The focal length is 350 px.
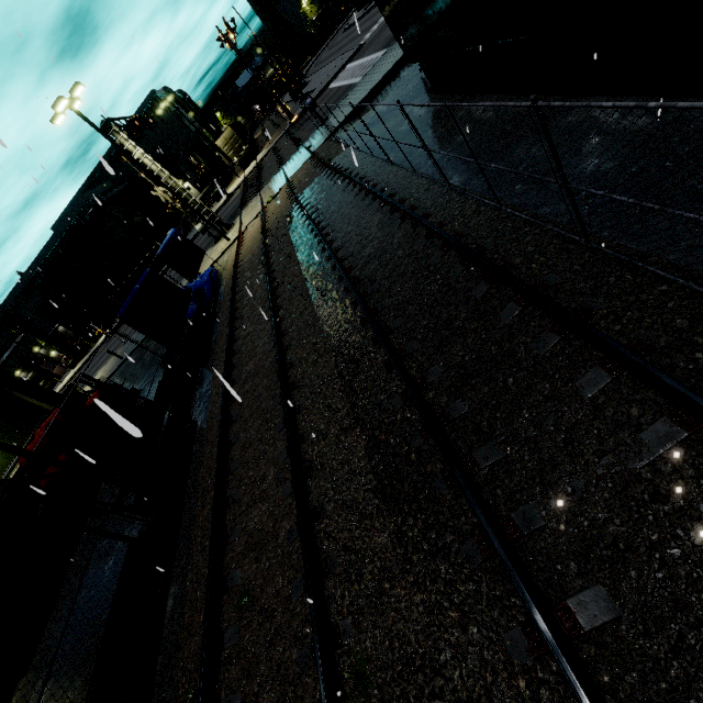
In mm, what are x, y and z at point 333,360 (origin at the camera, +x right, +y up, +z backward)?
(-381, -196, -7395)

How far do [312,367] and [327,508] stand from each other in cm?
321

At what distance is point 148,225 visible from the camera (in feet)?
162

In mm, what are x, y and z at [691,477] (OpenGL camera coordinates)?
(2745, -1015, -2838)

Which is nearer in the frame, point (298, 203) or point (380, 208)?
point (380, 208)

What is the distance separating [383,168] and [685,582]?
11.9 metres

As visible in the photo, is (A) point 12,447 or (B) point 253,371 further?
(B) point 253,371

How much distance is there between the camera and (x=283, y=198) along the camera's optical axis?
63.8ft

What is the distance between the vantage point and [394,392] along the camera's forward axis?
5523 millimetres

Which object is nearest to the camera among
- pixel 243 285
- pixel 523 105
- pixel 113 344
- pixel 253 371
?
pixel 523 105

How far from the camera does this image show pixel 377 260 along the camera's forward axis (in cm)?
828

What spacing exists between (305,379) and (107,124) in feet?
76.3

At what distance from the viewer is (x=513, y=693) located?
9.33 feet

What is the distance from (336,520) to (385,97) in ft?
68.2

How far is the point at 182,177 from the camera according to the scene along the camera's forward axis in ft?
174

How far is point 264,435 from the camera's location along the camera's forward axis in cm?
738

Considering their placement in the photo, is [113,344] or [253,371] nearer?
[253,371]

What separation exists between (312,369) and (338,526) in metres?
3.48

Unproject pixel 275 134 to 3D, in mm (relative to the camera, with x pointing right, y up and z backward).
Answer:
(-9108, 25883, -41938)

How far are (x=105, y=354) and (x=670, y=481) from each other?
44.5 m

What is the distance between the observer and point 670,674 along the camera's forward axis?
7.81ft

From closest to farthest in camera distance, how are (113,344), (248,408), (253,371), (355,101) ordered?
(248,408), (253,371), (355,101), (113,344)

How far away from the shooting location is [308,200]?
15.4 m
